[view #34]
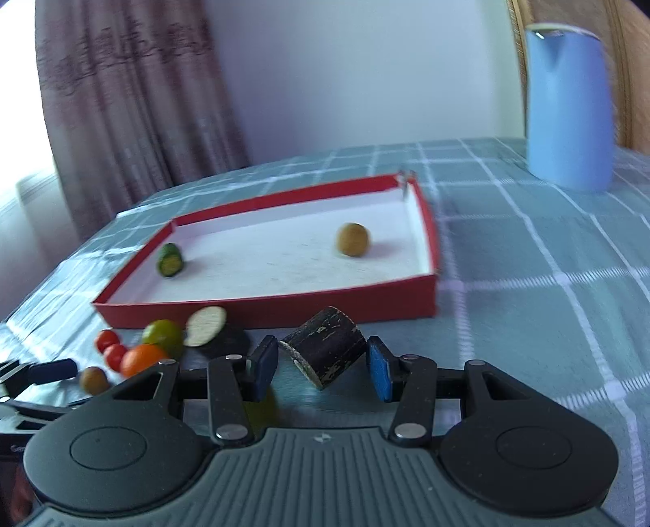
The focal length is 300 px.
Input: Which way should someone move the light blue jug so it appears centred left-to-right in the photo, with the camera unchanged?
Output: left
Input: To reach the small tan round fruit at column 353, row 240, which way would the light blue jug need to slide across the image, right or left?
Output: left
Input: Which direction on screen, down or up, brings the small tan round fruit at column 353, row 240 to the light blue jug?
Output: up
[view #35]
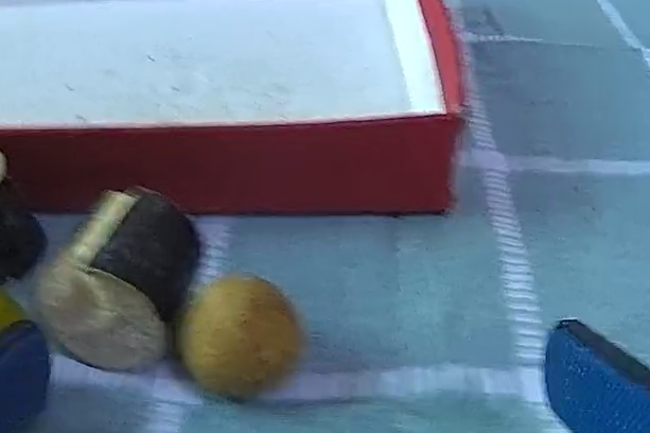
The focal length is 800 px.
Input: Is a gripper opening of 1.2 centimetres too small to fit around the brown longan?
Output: yes
